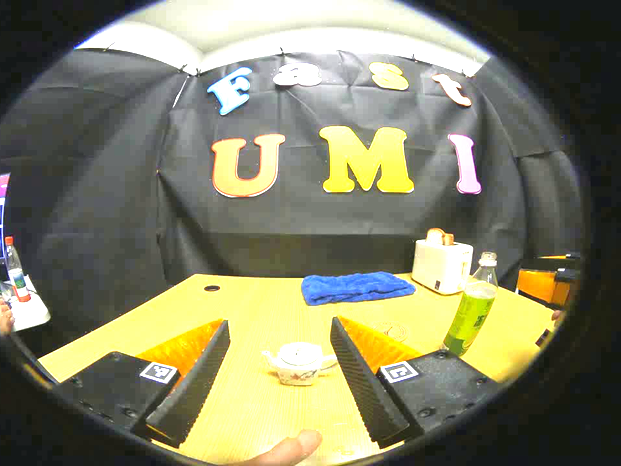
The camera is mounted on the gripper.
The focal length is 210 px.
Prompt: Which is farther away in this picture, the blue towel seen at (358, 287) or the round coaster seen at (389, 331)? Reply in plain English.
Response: That would be the blue towel.

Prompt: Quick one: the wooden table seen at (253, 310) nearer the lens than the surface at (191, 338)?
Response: No.

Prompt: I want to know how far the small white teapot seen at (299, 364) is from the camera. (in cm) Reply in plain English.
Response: Maybe 19.1 centimeters.

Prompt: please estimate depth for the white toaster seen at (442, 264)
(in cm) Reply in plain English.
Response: It's roughly 47.0 centimeters from the lens.

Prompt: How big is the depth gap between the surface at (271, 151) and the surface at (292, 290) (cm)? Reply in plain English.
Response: Just about 9.9 centimeters.

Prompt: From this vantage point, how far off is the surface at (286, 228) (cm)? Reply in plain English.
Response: Roughly 66.2 centimeters.

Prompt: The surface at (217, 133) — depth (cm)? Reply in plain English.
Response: Close to 68.3 centimeters.

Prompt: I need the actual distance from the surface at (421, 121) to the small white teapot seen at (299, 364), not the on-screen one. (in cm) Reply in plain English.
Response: About 95.1 centimeters, straight-line.

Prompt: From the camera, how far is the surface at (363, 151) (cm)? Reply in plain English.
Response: 64.7 centimeters or so.

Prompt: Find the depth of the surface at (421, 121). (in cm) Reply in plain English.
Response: It's 63.5 centimeters away.

